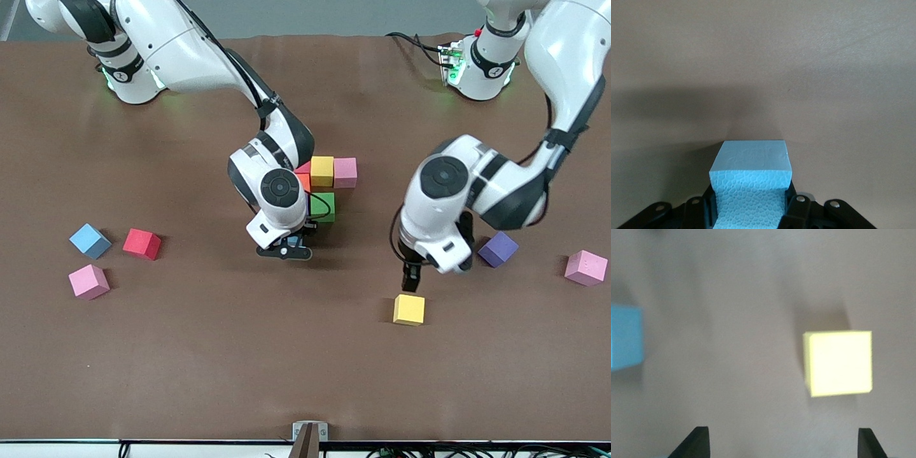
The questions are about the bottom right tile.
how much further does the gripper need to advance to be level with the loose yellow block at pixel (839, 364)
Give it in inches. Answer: 3.5 inches ahead.
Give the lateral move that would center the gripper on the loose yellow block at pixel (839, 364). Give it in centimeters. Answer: Probably 5.0 centimeters to the right.
